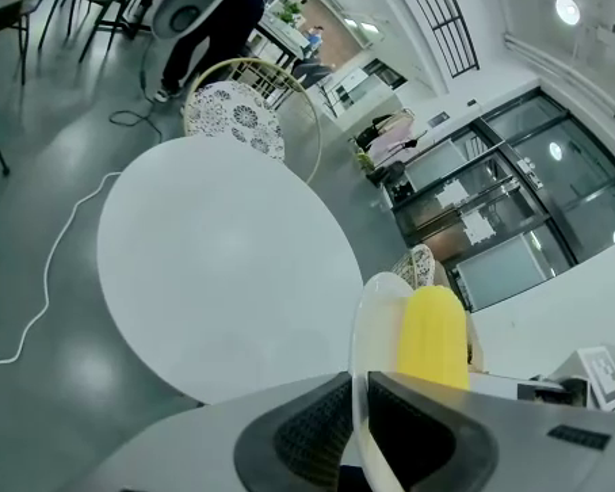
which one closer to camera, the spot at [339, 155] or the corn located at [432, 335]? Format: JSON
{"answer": "corn located at [432, 335]"}
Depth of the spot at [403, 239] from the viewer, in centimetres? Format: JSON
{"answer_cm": 379}
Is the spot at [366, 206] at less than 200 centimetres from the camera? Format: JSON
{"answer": false}
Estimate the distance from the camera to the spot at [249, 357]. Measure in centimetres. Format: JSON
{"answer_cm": 23}
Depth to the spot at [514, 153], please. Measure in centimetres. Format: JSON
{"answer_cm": 254}
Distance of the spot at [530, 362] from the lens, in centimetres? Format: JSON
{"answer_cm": 142}
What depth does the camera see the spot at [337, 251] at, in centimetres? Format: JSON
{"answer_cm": 50}
